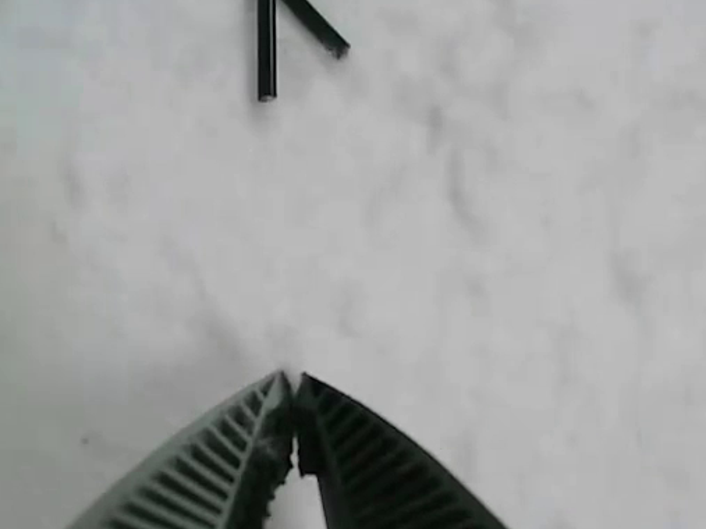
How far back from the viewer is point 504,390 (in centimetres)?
15.1

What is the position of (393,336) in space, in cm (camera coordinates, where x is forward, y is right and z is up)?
(15.2, 1.0, -1.7)

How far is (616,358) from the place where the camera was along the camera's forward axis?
0.498ft

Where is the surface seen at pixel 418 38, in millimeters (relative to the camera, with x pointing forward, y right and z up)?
(158, 16, 56)

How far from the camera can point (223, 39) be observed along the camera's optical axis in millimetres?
157

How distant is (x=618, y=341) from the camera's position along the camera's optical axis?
0.15 metres

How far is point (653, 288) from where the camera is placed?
15.5 cm

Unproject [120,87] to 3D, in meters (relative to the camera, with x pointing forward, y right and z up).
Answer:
(0.155, -0.058, 0.044)

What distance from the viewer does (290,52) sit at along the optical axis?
157mm

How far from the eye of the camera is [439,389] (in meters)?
0.15

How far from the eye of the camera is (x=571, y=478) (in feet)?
0.49

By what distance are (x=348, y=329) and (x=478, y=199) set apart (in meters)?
0.04

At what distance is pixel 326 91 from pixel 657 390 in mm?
105

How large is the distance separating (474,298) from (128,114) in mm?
96

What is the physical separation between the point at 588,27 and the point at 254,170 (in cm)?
8.9

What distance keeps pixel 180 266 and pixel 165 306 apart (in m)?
0.01

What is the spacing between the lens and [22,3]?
156 mm

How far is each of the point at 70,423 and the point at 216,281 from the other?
49 mm
